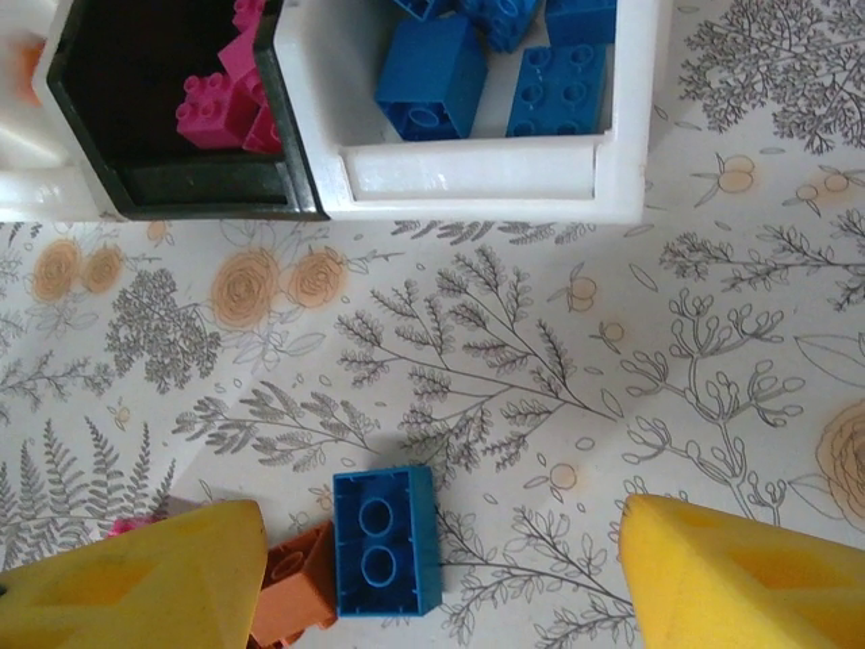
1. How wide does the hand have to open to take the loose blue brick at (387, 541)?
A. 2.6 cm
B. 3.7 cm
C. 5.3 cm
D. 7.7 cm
B.
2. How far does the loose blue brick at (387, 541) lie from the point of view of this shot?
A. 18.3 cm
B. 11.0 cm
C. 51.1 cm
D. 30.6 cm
A.
